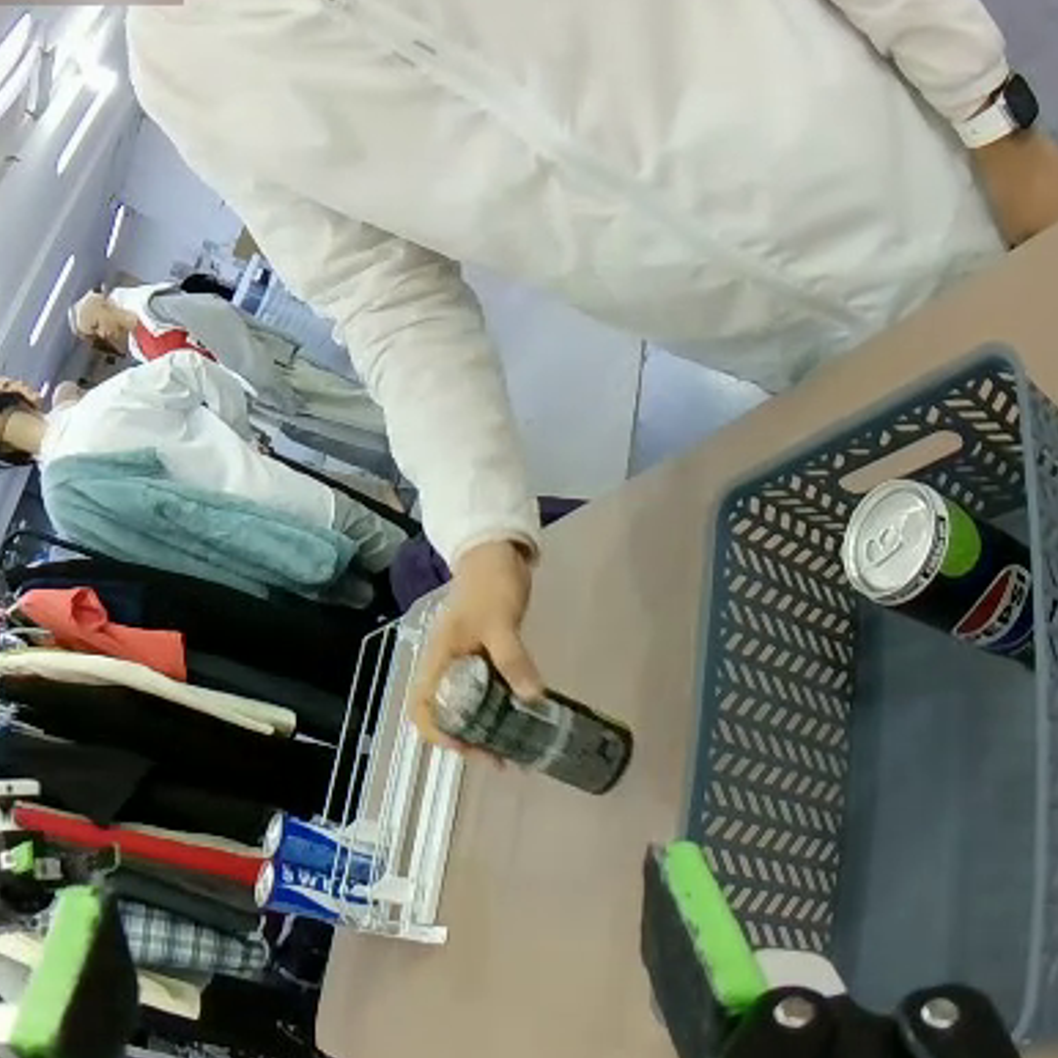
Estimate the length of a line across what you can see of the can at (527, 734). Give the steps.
True size ~ 5.2 cm
Edge pixels: (515, 761), (547, 694)
Size in pixels = sqrt((547 - 515)**2 + (761 - 694)**2) = 74 px
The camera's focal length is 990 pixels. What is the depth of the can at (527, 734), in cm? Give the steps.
Distance from the camera = focal length * true size / size in pixels = 990 * 5.2 / 74 = 69.6 cm
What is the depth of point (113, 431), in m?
2.012
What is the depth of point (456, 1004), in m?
0.846
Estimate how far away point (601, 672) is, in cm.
84.4
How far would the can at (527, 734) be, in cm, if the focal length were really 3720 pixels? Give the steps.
Distance from the camera = focal length * true size / size in pixels = 3720 * 5.2 / 74 = 261.4 cm
